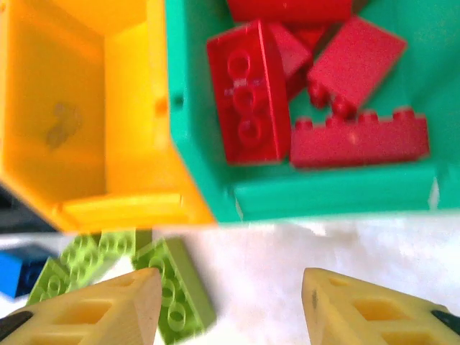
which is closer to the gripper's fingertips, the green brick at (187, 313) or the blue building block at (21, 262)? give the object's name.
The green brick.
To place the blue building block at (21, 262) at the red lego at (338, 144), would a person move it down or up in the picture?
Up.
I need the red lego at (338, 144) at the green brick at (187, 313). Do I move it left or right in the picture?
Left.
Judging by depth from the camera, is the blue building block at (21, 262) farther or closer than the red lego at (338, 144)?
Farther.
